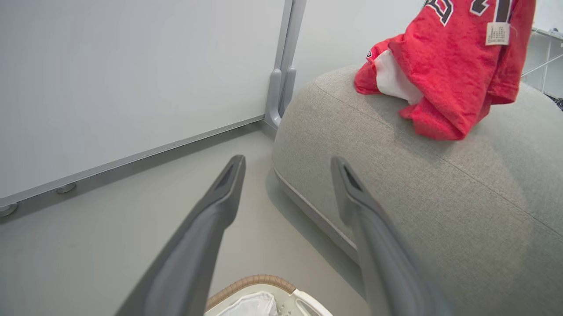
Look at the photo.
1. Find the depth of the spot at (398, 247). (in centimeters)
Close to 6.2cm.
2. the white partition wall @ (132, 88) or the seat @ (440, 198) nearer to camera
Pretty sure it's the seat.
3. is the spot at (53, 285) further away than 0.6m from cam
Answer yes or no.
No.
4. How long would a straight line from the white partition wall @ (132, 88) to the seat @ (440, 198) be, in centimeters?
The distance is about 55.0cm.
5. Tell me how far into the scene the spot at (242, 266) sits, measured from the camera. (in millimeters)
Its depth is about 428mm.
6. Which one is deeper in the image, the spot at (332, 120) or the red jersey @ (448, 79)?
The spot at (332, 120), by depth.
